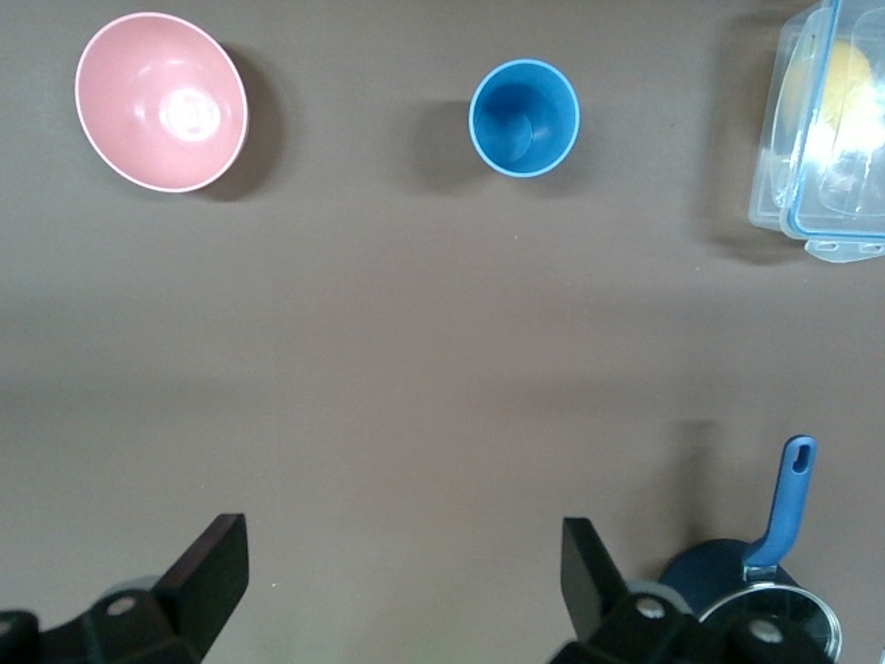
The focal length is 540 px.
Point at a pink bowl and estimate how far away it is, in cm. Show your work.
Position in the image: (161, 96)
Opposite edges: (104, 159), (218, 44)
Apparent span = sqrt((218 - 104)^2 + (159 - 44)^2) = 162 px
Actual span ≈ 13.6 cm
Distance = focal length * actual span / apparent span = 540 * 13.6 / 162 = 45.3 cm
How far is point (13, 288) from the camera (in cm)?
51.6
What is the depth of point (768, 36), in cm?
49.1
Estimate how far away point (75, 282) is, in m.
0.517
